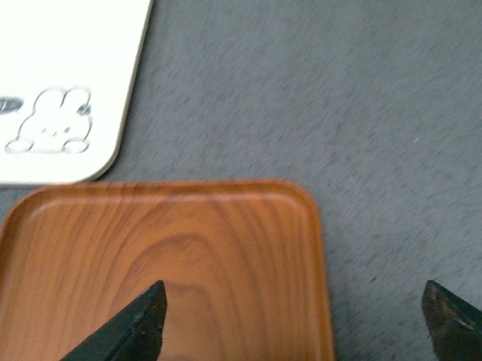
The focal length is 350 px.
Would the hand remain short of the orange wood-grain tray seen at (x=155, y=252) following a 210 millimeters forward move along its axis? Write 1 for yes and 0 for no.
0
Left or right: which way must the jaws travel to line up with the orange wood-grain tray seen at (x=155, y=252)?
I'm going with left.
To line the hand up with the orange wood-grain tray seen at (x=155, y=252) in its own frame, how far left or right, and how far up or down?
Shift 79 millimeters left and 72 millimeters down.
